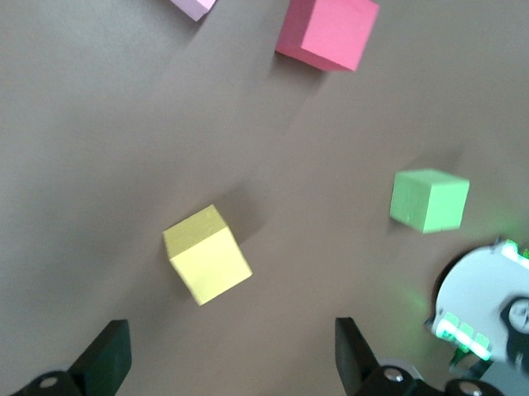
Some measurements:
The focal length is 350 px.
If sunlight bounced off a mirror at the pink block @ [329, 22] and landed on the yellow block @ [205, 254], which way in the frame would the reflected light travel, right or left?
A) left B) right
A
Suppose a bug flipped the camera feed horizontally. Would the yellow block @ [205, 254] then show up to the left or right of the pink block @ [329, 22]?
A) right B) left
A
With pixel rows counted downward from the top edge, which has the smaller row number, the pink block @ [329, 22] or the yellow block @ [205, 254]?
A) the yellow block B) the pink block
B
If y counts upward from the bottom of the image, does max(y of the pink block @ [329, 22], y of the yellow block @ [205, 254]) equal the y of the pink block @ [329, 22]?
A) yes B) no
A
